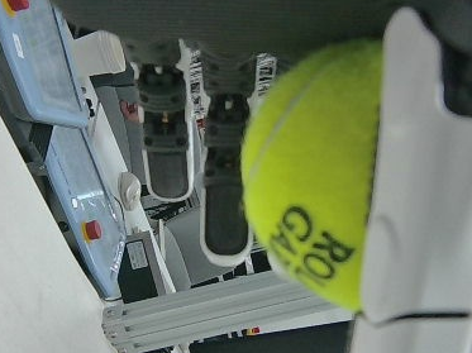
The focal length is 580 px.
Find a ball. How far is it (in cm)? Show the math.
Pixel: (311, 136)
Edges: (297, 280), (318, 52)
Span in pixels = sqrt((318 - 297)**2 + (280 - 52)**2) = 229 px
Real span ~ 4.0 cm
Distance from the camera = focal length * real span / span in pixels = 580 * 4.0 / 229 = 10.1 cm
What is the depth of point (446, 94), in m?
0.074
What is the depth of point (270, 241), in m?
0.107
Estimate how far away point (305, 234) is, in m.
0.100
